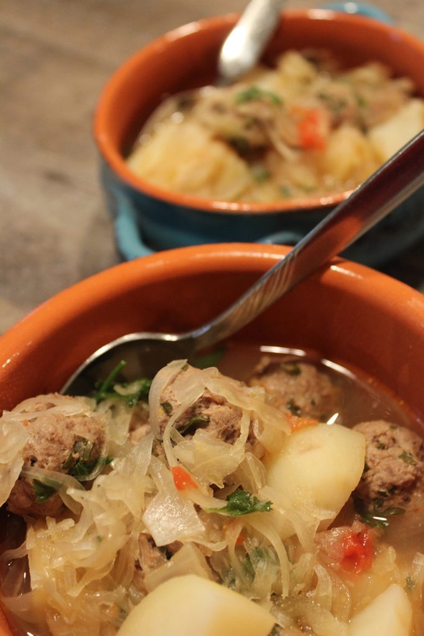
- How far away does the potato chunk located at (318, 467) sit from the point where this was shot? Give it in m.
= 0.252
- Sanity check: how long is the meatball located at (55, 451) really? Give it in m.
= 0.033
- How wide must the gripper open to fit around the potato chunk located at (318, 467)? Give it in m.
= 0.026
